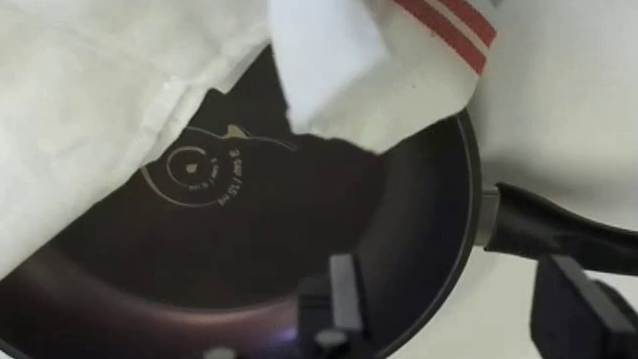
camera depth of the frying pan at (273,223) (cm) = 45.0
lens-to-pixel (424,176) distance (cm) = 39.9
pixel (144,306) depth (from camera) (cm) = 48.6
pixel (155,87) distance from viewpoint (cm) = 38.8
